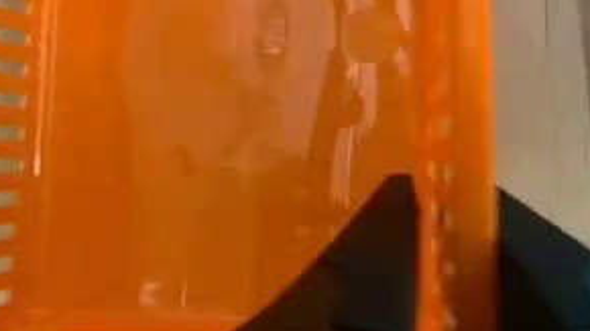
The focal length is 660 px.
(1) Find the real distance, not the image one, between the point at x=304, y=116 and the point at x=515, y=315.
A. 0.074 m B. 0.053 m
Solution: A
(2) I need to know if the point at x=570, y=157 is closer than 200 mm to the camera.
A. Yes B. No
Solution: A
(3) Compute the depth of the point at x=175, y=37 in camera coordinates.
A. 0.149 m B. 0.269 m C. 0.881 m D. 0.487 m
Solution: A
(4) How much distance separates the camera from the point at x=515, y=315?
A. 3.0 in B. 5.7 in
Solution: A
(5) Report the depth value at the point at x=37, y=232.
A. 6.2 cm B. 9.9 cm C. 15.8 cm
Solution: C
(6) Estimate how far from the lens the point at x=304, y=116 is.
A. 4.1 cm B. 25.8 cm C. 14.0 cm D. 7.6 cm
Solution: C
